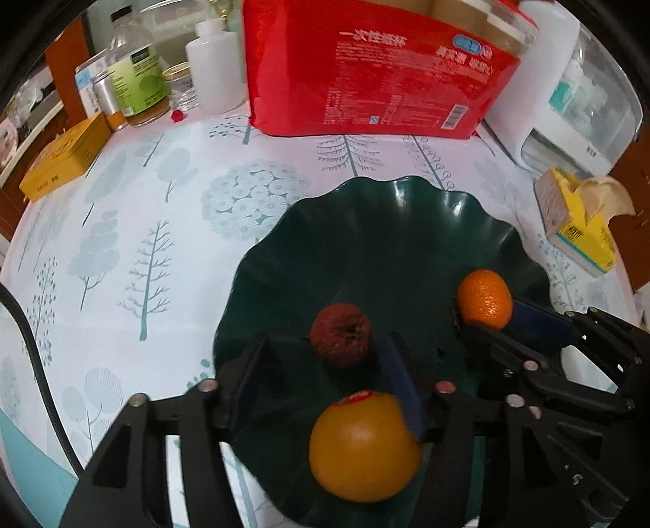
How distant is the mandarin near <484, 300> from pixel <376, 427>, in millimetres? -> 93 millimetres
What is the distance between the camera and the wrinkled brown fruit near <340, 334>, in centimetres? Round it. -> 11 centimetres
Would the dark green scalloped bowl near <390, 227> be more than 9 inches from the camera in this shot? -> no
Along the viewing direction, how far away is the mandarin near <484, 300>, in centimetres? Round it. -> 12 centimetres
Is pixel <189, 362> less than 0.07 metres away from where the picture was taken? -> no
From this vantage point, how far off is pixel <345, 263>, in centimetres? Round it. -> 15 centimetres
